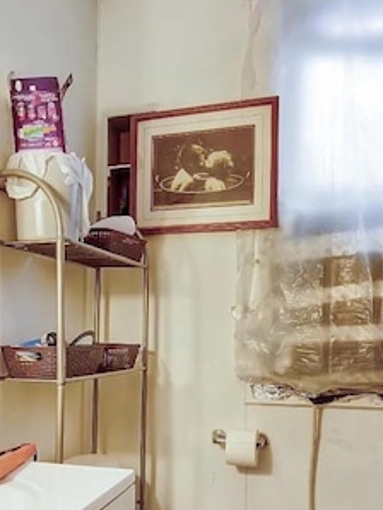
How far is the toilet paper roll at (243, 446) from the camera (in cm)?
160.1
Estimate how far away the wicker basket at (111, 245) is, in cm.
148.8
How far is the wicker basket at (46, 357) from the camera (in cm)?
120.6
